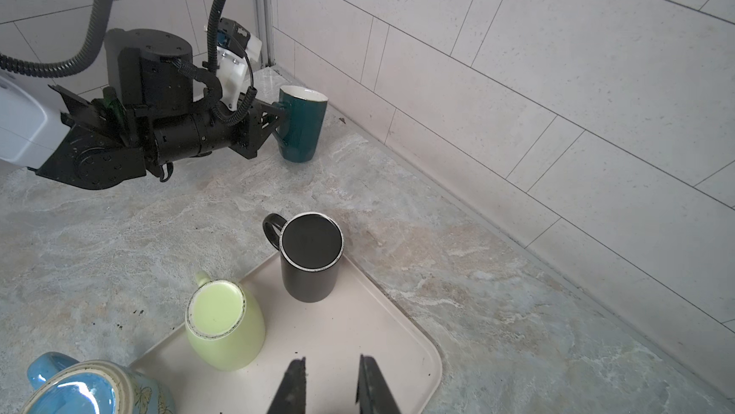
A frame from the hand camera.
Question: Would a stick that only spans the distance from the camera to the teal mug at [302, 102] be long enough to touch the blue mug at [95, 405] from the camera?
Answer: yes

Question: Suppose someone at the camera is told the handle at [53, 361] is leftward of the teal mug at [302, 102]. Were they told the truth?
Answer: yes

Question: If the image's left-right axis were reversed, which side of the blue mug at [95, 405] would the teal mug at [302, 102] be on: right or left?
Answer: left

Question: If the robot finishes with the blue mug at [95, 405] and moves on to the black mug at [308, 238], is its sideways motion in the image to the left or right?
Answer: right

Question: Which side edge of the frame is the handle closest to: right or left?
Answer: left

